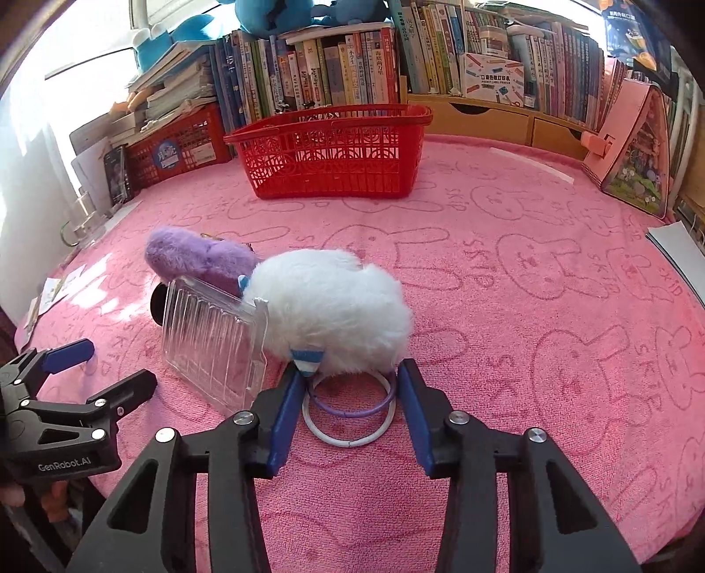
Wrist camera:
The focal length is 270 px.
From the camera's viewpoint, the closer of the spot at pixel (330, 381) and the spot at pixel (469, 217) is the spot at pixel (330, 381).
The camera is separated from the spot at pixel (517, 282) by sixteen centimetres.
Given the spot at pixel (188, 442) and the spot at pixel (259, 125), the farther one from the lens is the spot at pixel (259, 125).
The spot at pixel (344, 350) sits eleven centimetres from the camera.
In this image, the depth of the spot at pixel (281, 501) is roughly nine centimetres.
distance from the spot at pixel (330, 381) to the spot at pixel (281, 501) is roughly six centimetres
